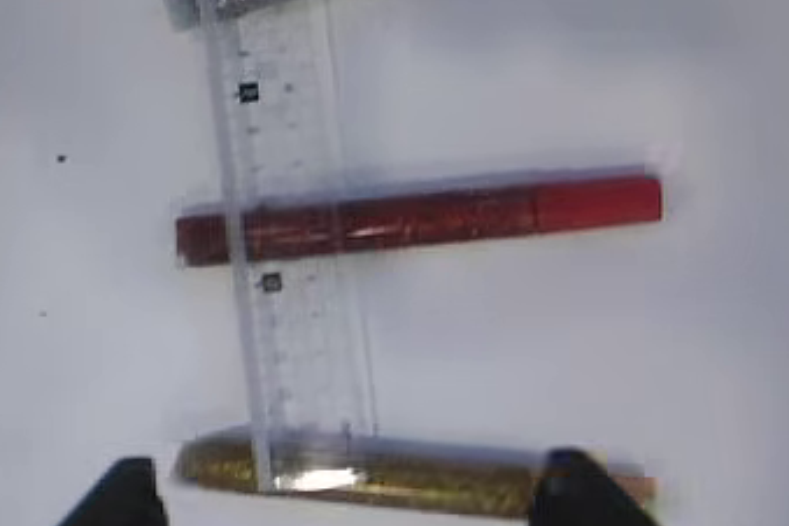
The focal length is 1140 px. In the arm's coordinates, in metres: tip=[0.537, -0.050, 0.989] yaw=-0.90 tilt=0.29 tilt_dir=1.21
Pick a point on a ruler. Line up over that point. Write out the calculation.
Ruler: at (271, 52)
Spot straight below the gripper: (430, 220)
Error right in the image ≈ -0.043 m
Error up in the image ≈ 0.043 m
Image right, in the arm's axes = (cos(yaw), sin(yaw)) = (cos(-0.90), sin(-0.90)) = (0.622, -0.783)
Image up, in the arm's axes = (-sin(yaw), cos(yaw)) = (0.783, 0.622)
Move = error right * image right + error up * image up = -0.043 * (0.622, -0.783) + 0.043 * (0.783, 0.622) = (0.007, 0.060) m
Target = tip + move = (0.537, -0.050) + (0.007, 0.060) = (0.544, 0.010) m
Length of the move = sqrt(0.007^2 + 0.060^2) = 0.060 m
Lined up to begin with (within 0.02 m)? 0.060 >= 0.02, so no
